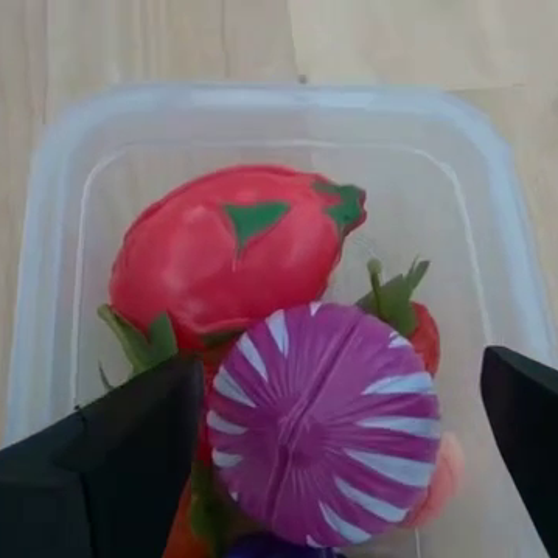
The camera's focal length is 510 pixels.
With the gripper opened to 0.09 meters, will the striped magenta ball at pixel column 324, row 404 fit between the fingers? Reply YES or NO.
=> YES
